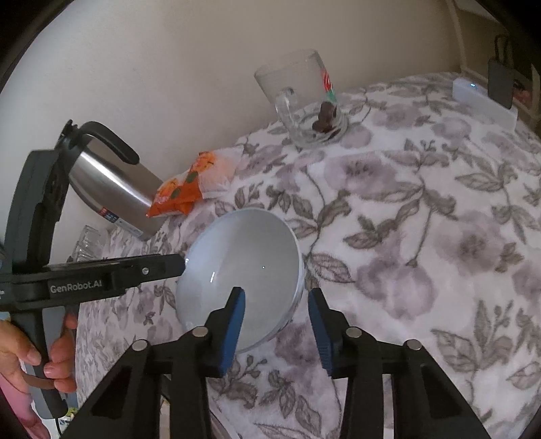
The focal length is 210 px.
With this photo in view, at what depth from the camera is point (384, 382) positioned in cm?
10.4

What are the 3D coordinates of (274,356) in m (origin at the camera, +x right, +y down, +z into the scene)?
(0.000, 0.099, 0.152)

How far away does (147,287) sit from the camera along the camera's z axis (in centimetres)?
28.3

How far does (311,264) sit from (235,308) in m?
0.094

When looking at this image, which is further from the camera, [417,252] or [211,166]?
[211,166]

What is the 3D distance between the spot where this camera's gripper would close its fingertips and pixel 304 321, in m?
0.047

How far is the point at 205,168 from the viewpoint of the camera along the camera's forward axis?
0.890ft

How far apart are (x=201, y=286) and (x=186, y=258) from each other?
0.092 feet

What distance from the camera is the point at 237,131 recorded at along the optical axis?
1.224 ft

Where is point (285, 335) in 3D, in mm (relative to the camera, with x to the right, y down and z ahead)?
(10, 80, 157)

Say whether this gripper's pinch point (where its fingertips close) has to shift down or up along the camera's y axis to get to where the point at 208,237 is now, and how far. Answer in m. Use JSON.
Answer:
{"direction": "up", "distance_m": 0.037}

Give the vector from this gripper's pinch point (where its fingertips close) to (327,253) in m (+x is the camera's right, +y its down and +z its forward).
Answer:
(0.044, -0.023, 0.044)

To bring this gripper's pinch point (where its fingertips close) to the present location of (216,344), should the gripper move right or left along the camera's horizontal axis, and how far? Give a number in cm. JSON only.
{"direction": "left", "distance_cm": 2.4}

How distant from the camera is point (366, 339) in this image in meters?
0.069

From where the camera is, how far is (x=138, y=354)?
5.7cm

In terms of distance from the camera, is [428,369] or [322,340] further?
[322,340]

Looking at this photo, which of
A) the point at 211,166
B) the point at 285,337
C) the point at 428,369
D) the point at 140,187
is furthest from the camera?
the point at 140,187

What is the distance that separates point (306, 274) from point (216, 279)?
3.18 inches

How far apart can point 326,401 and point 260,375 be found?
0.197 feet

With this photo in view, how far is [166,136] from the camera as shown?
14.05 inches

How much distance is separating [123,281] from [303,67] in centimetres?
24.1

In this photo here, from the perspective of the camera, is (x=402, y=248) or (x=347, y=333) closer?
(x=347, y=333)

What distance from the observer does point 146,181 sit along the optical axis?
0.313 m

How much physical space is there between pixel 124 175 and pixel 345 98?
0.391 meters

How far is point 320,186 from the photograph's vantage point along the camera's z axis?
0.209 metres

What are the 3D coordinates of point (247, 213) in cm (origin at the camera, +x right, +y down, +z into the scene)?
(-2.2, -2.0, 16.9)

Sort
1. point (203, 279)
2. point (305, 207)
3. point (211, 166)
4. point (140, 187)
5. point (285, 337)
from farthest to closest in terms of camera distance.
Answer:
point (140, 187), point (211, 166), point (305, 207), point (203, 279), point (285, 337)
